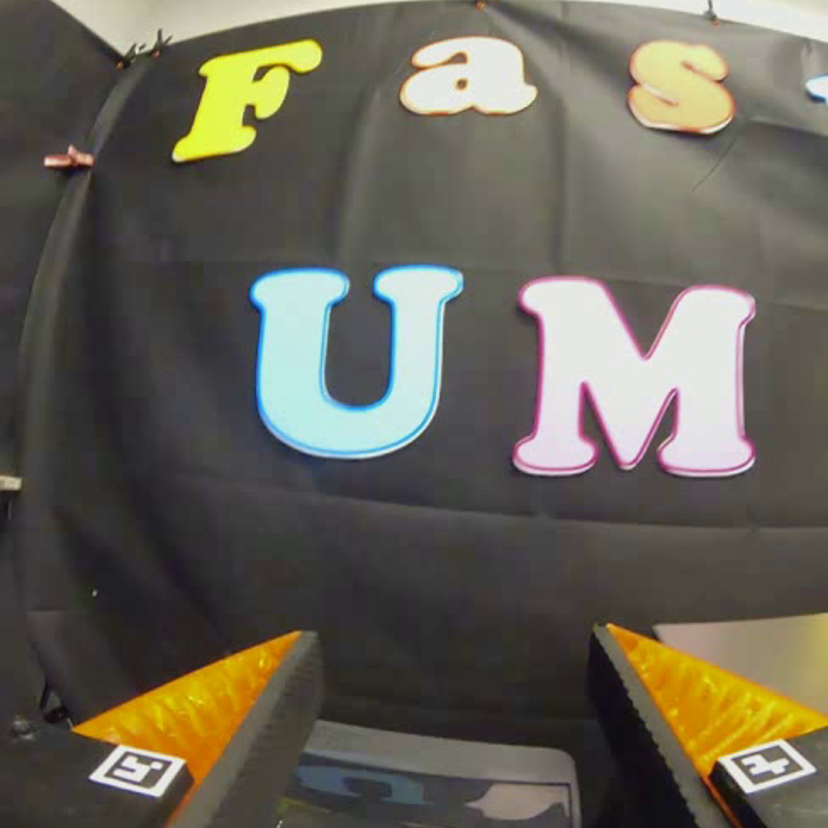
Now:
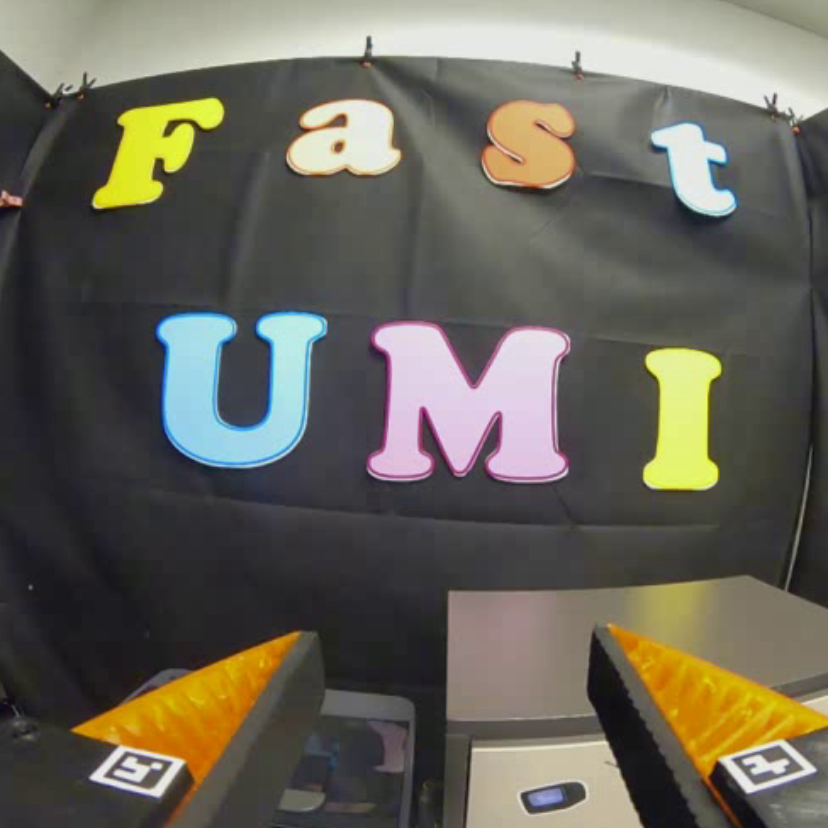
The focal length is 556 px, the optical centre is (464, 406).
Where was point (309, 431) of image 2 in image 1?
[441, 412]
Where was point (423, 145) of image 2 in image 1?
[559, 83]
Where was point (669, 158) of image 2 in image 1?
out of view
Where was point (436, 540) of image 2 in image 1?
[595, 548]
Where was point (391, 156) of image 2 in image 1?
[525, 94]
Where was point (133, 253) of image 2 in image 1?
[221, 207]
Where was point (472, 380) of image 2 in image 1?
[643, 349]
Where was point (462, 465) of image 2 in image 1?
[630, 455]
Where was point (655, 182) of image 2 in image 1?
[821, 132]
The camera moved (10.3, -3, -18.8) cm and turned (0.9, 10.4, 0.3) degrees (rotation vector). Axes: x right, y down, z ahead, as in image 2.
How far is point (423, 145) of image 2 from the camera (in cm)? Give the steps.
In image 1: (559, 83)
Lens distortion: too large to triangulate
Depth ≈ 107.8 cm
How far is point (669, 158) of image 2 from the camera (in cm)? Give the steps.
In image 1: out of view, so can't triangulate
Depth ≈ 111.7 cm
